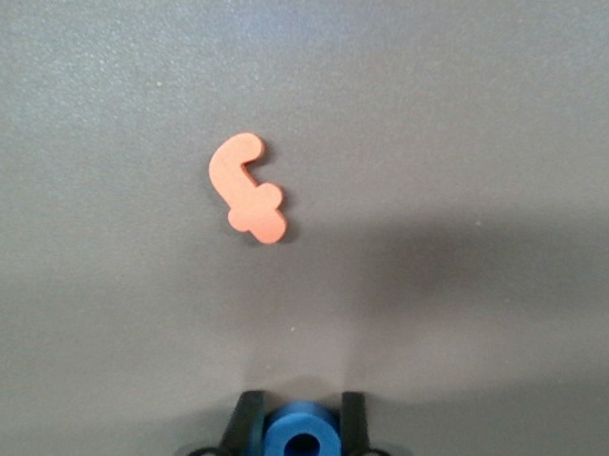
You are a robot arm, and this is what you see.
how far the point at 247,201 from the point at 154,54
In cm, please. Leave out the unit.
5.0
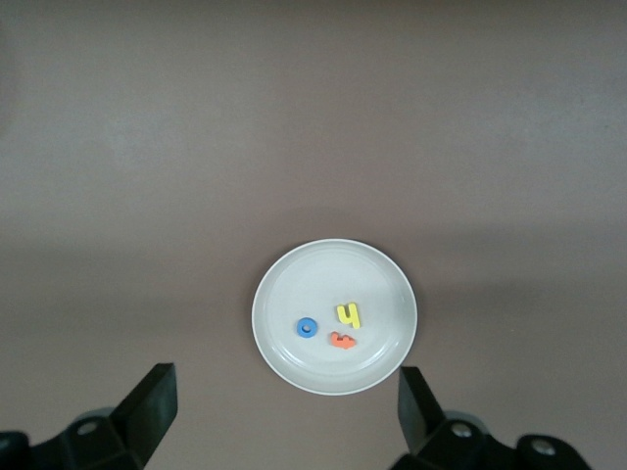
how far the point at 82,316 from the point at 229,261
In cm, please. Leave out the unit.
20.9
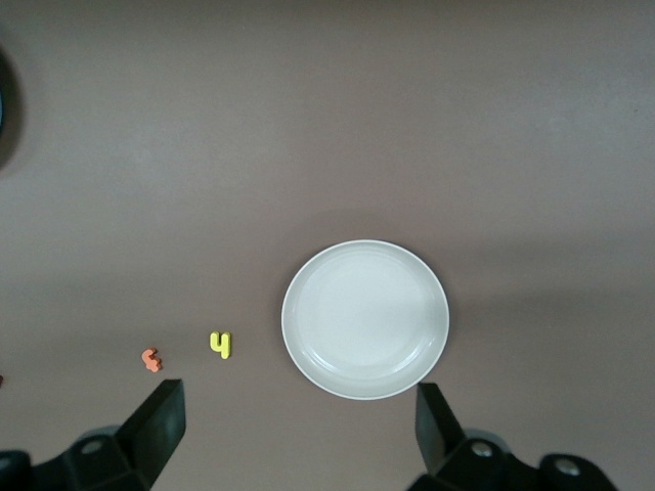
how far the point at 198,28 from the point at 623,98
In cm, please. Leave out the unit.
48.7
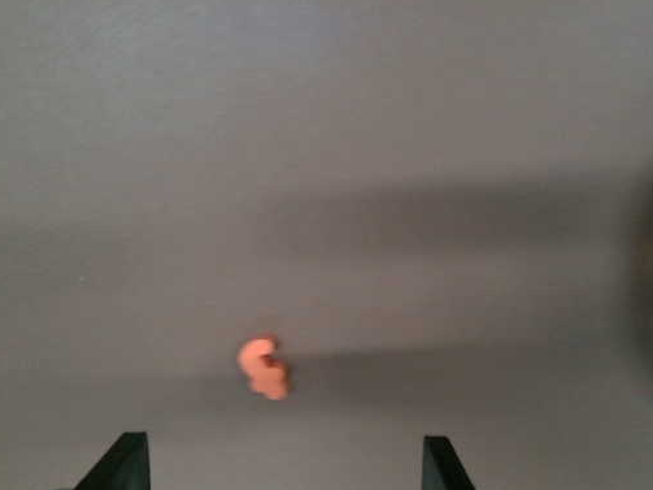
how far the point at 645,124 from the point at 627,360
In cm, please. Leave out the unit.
10.5
